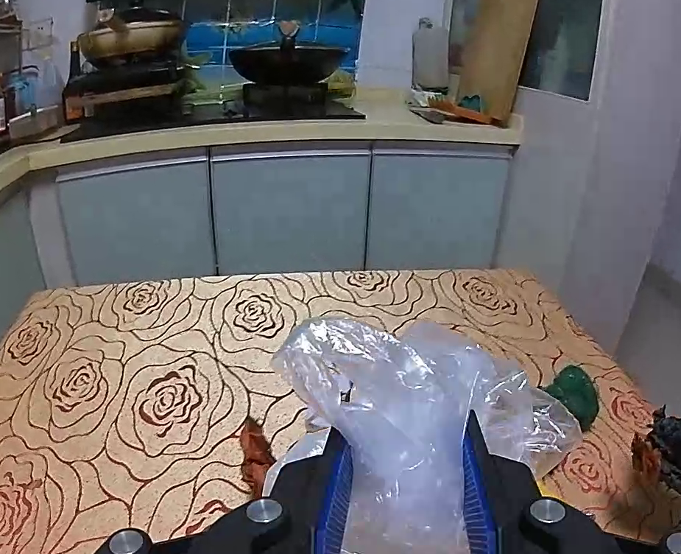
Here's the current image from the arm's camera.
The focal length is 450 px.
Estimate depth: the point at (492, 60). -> ~108.1 cm
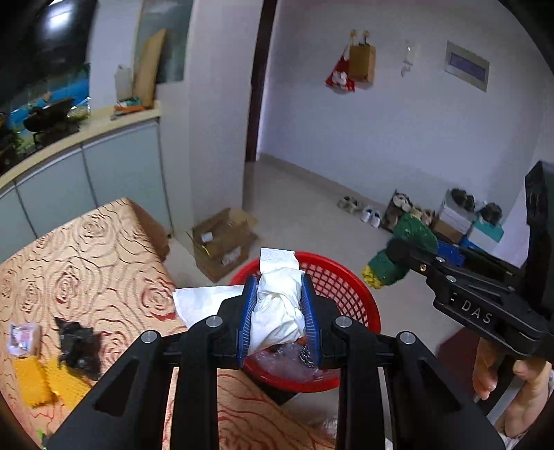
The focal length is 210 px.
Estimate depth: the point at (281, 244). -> ~134.0 cm
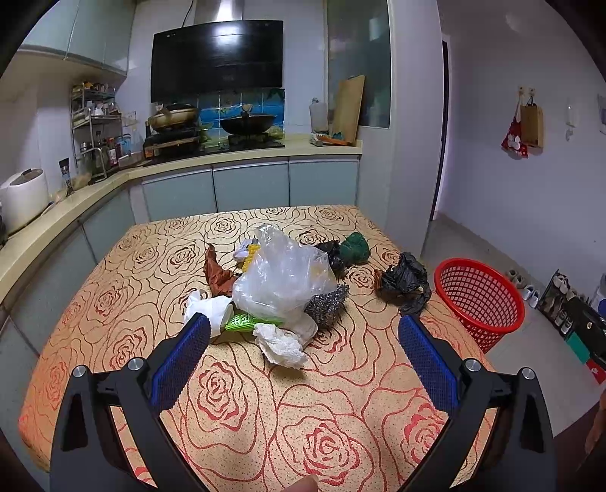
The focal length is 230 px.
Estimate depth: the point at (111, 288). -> ~31.8 cm
